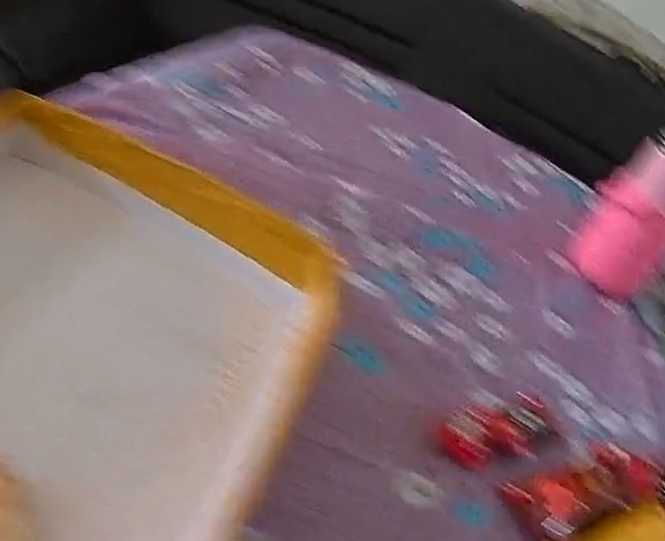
Checking: how far is the surface at x=364, y=405 from my camera right now in cm? No need to be exact. Answer in a sentence.

That's 32 centimetres.

Is the surface at x=242, y=166 nearer the camera than the surface at x=606, y=64 is? Write 1 for yes and 0 for no.

1

Guess how far the surface at x=414, y=77 is from the lens. [cm] No need to be exact. Answer in a sentence.

It's about 150 centimetres away.

Tell me how far into the scene the surface at x=185, y=73 sits, measured from the camera. [cm] No need to be exact. Answer in a sentence.

It's about 55 centimetres away.

how far away is the surface at x=320, y=296 from the camera in this shot
[cm] No need to be exact. Answer in a sentence.

That's 32 centimetres.

